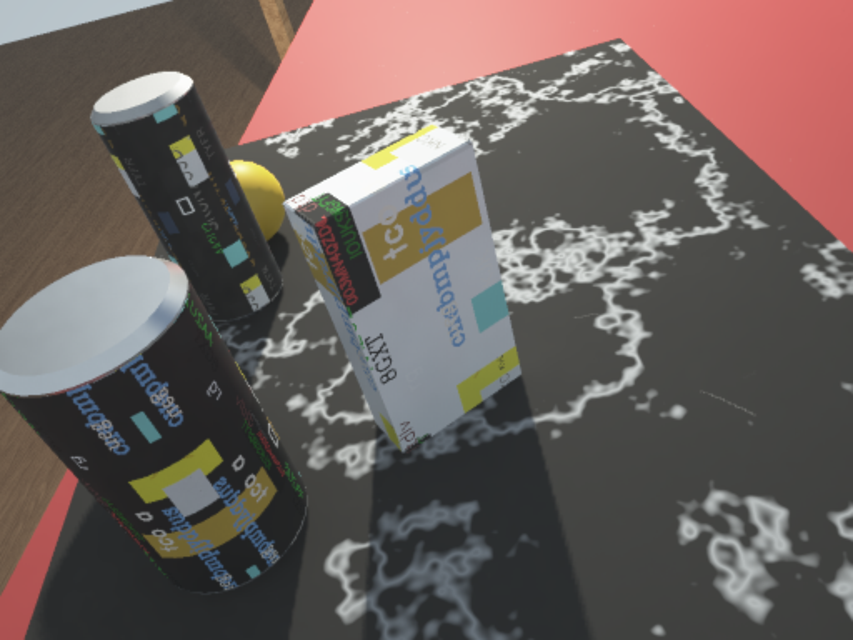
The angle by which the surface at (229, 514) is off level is 90°.
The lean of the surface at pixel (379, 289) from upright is 0°.
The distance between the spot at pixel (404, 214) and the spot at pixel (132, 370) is 104 mm.
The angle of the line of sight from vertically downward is 51°.
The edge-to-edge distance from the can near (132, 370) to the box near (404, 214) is 41 mm.
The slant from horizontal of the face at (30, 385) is 45°.
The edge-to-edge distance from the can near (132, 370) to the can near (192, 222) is 110 mm.
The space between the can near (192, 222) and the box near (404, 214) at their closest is 126 mm.
